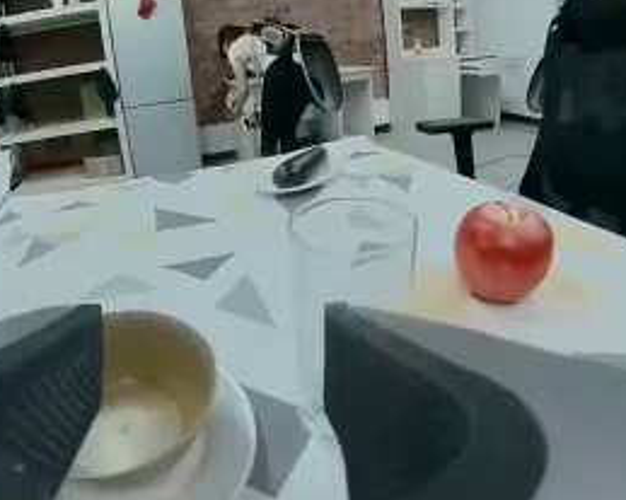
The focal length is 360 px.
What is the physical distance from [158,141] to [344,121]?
1652mm

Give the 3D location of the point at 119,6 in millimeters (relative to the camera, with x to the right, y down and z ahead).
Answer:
(-1219, -1561, 1791)

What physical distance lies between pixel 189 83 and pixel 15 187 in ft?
5.320

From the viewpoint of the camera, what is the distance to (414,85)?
316.3cm

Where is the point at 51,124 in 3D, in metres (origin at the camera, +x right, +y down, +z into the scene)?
(-1.974, -0.871, 2.211)

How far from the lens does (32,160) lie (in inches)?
95.45

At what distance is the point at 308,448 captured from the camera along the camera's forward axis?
21.2 centimetres

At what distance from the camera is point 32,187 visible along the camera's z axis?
7.227 ft

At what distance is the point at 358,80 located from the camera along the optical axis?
2894 millimetres

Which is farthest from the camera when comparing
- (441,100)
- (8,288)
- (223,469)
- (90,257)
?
(441,100)

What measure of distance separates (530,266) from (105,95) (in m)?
2.503

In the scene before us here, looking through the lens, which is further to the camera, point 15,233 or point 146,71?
point 146,71

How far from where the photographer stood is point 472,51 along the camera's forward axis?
3.546 metres

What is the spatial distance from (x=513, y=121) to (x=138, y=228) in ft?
13.480

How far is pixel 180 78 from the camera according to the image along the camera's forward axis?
7.240 feet

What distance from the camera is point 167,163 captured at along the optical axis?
96.80 inches

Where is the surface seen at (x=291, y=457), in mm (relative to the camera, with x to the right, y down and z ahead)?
(-7, 115, 206)

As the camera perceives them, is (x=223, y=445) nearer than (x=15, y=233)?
Yes

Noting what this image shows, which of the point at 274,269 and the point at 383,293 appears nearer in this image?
the point at 383,293

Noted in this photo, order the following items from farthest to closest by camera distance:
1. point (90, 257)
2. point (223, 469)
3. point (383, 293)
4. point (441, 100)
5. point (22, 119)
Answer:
1. point (441, 100)
2. point (22, 119)
3. point (90, 257)
4. point (223, 469)
5. point (383, 293)

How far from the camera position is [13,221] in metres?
0.447

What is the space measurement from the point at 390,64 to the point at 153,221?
11.442 feet

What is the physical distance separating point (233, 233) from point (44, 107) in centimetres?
296.1
